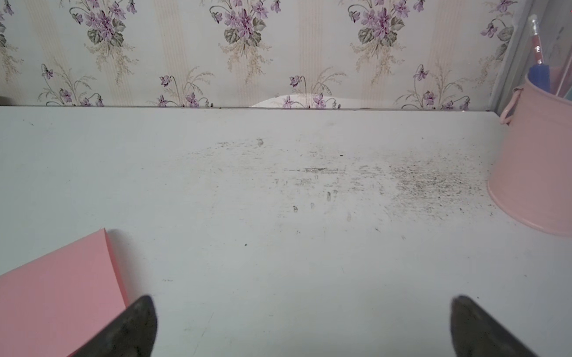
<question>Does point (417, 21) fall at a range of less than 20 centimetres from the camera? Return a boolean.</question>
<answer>false</answer>
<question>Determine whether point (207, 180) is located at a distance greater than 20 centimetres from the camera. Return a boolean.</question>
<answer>true</answer>
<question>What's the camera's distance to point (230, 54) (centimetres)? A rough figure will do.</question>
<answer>51 centimetres</answer>
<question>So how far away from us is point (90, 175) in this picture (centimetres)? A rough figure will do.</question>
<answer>36 centimetres</answer>
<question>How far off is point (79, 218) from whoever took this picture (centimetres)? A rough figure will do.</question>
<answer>31 centimetres</answer>
